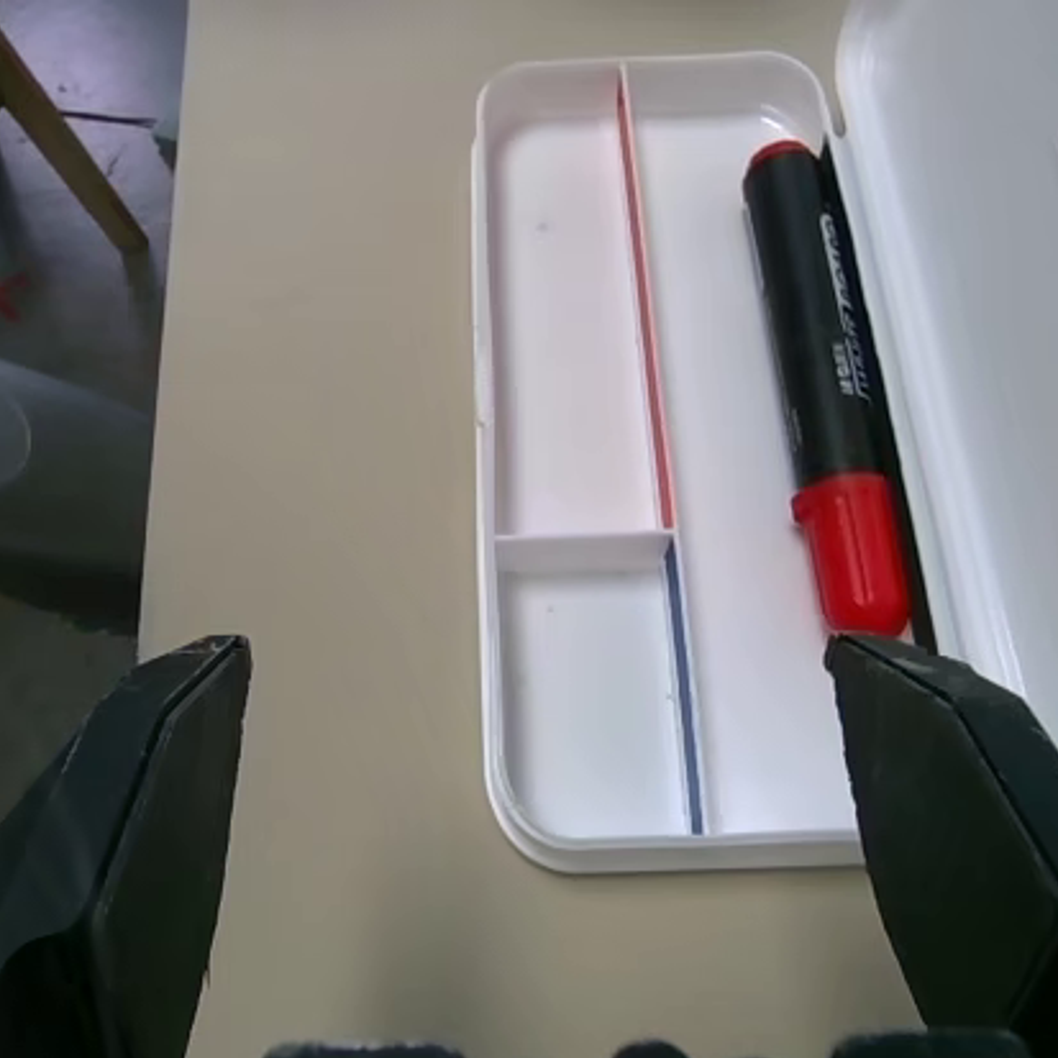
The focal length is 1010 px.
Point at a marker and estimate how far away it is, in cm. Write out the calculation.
Pixel: (844, 505)
Edge pixels: (785, 396), (868, 383)
Size in pixels = √((868 − 785)² + (396 − 383)²) = 84 px
Physical size ≈ 1.7 cm
Depth = focal length × physical size / size in pixels = 1010 × 1.7 / 84 = 20.4 cm
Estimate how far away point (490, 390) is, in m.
0.22
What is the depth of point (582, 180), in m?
0.25
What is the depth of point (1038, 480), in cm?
18.0
